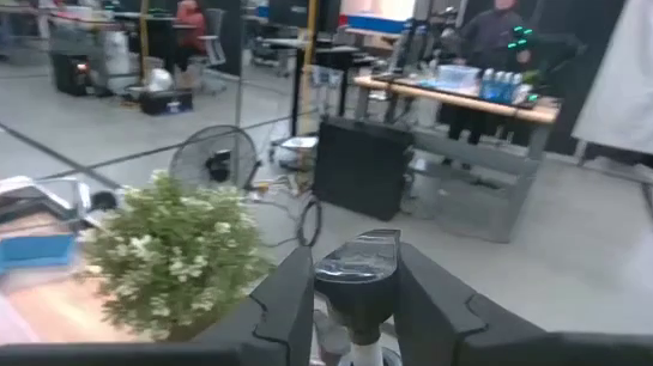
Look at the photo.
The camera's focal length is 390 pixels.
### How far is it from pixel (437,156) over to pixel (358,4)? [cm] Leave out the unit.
344.4

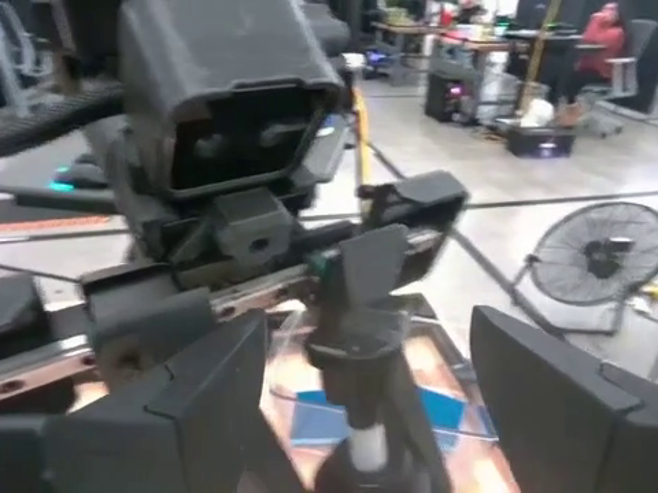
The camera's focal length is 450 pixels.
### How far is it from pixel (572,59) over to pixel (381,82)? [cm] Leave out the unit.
278.3

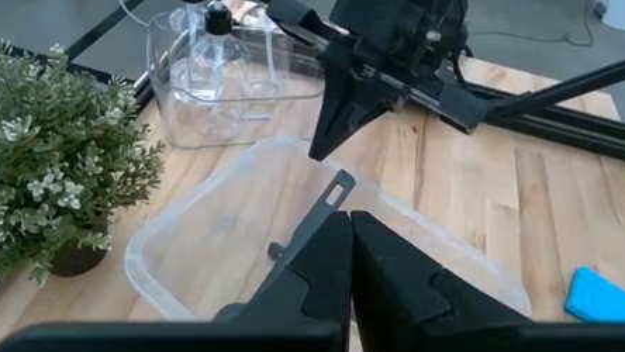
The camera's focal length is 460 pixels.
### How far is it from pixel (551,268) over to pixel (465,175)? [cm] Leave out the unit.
15.7

